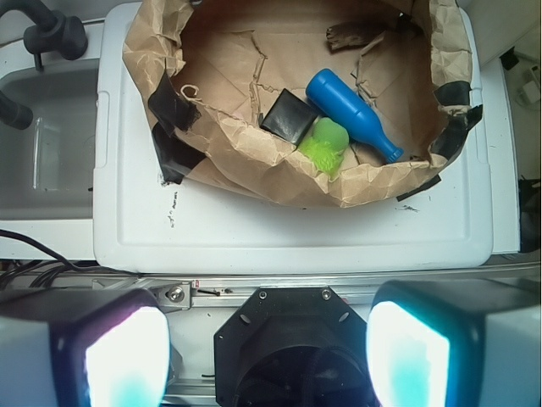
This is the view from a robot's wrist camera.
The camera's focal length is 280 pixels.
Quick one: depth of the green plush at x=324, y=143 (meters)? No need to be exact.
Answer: 0.25 meters
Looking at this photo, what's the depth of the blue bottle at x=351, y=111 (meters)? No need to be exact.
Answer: 0.25 meters
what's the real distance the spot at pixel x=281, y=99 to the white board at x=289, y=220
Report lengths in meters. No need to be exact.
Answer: 0.12 meters
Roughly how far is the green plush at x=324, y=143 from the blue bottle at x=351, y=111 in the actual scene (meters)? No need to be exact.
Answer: 0.04 meters
